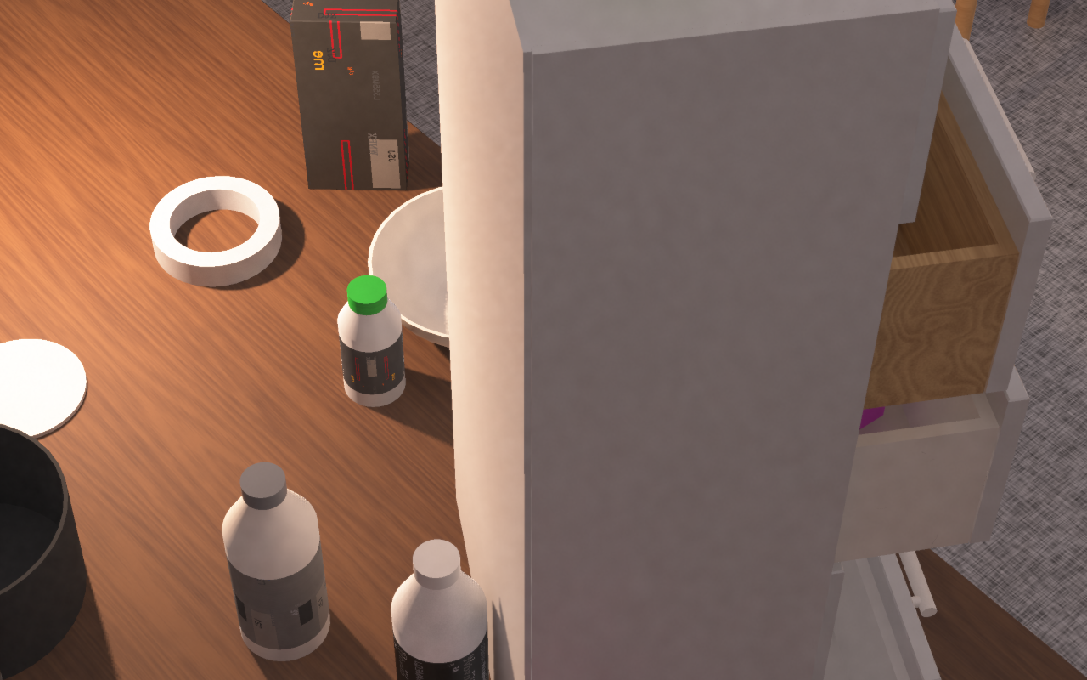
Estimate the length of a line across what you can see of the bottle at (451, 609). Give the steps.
True size: about 6.1 cm
Edges: (391, 611), (486, 609)
Size in the image = sqrt((486 - 391)^2 + (611 - 609)^2) = 95 px
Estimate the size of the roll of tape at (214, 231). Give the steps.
True size: about 10.6 cm
Edges: (152, 239), (279, 223)
Size in the image = sqrt((279 - 152)^2 + (239 - 223)^2) = 128 px
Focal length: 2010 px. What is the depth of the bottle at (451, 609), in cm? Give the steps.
Distance = focal length * true size / size in the image = 2010 * 6.1 / 95 = 129.1 cm
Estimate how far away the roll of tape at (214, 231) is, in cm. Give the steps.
Distance = focal length * true size / size in the image = 2010 * 10.6 / 128 = 166.5 cm
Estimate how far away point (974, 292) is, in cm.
99.5
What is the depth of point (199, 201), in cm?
172.1
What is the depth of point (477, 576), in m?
1.416
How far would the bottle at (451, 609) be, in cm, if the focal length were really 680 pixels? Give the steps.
Distance = focal length * true size / size in the image = 680 * 6.1 / 95 = 43.7 cm
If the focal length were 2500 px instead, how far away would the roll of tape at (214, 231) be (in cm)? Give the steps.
Distance = focal length * true size / size in the image = 2500 * 10.6 / 128 = 207.0 cm
